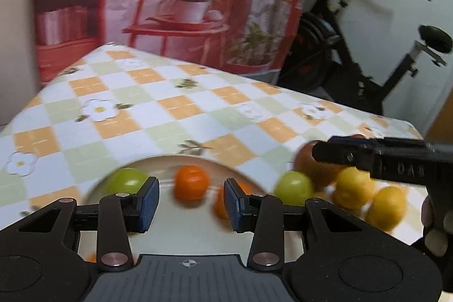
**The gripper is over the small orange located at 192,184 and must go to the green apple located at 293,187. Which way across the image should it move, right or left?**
Right

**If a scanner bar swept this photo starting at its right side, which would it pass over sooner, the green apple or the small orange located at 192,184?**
The green apple

